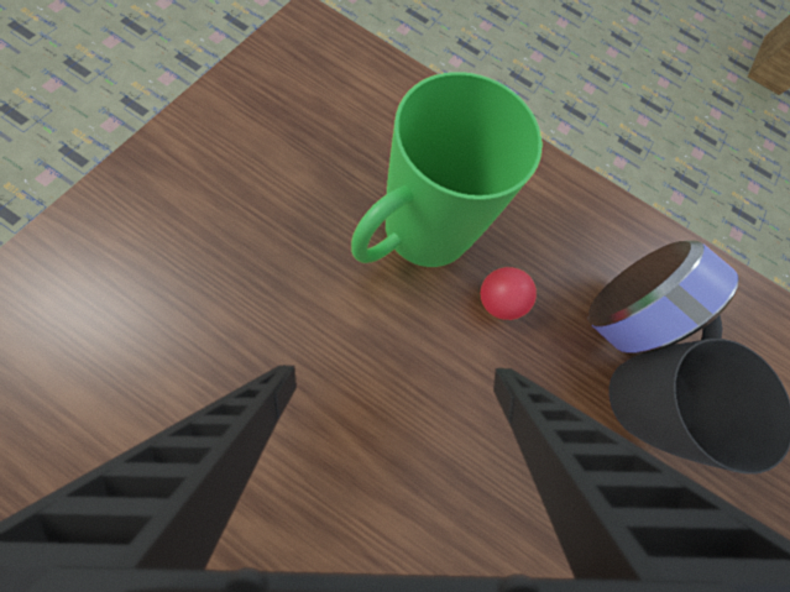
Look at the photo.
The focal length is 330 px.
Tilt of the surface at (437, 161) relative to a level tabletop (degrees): 88
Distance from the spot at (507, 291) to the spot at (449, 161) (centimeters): 11
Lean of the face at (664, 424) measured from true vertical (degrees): 1
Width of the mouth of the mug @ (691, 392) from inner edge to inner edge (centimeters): 8
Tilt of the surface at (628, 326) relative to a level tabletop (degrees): 75
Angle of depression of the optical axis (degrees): 74
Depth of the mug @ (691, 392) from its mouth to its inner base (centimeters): 6
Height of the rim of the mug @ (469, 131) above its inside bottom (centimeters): 10
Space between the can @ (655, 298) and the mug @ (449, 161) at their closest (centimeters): 10
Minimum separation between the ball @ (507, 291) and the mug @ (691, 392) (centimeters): 8
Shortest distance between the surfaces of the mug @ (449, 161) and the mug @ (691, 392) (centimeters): 14
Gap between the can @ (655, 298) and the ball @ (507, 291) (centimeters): 4
